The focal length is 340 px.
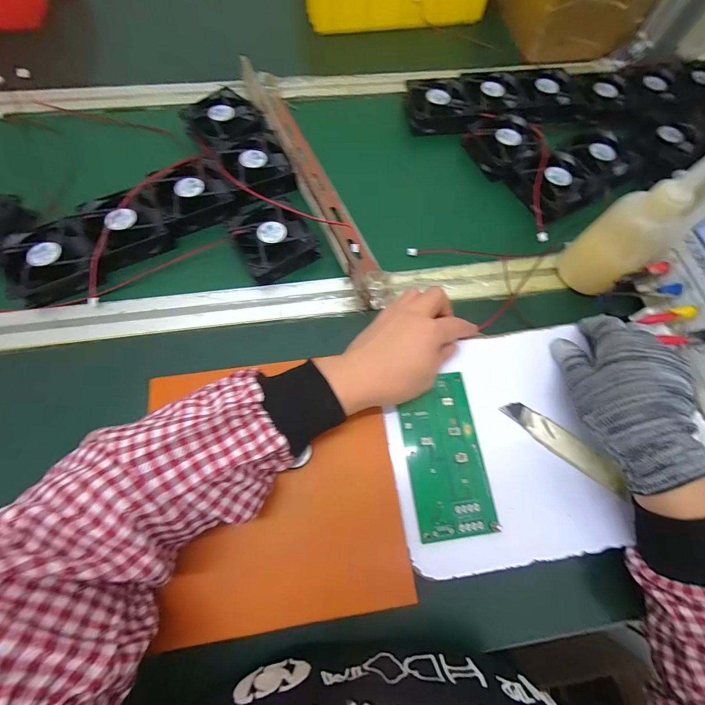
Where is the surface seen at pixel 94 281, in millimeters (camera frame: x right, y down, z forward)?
(-262, -72, 345)

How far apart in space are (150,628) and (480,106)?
2.067ft

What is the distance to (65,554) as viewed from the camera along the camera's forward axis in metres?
0.18

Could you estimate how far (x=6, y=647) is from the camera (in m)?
0.14

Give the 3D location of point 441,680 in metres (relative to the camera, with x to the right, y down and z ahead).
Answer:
(0.053, 0.197, 0.203)

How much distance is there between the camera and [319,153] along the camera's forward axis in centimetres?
50.9

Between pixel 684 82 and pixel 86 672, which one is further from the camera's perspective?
pixel 684 82

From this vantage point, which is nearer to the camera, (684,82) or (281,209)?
(281,209)

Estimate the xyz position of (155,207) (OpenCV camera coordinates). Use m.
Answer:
(-0.224, -0.165, 0.385)

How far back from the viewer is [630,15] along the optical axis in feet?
1.58

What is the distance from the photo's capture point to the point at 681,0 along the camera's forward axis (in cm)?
44.8

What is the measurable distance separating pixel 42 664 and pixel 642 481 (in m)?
0.35

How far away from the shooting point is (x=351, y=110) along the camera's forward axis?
496 millimetres

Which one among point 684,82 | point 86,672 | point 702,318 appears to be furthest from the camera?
point 684,82

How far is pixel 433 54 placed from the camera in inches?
24.68

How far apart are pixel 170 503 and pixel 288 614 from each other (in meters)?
0.13

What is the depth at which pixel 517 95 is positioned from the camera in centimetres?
47.0

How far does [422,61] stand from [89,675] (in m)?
0.89

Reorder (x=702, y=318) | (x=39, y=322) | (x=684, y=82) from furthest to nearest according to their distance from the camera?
(x=684, y=82) > (x=39, y=322) > (x=702, y=318)

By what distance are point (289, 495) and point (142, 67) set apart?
917mm

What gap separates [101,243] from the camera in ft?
1.15

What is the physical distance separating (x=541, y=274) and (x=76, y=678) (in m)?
0.47

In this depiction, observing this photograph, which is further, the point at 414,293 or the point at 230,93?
the point at 230,93
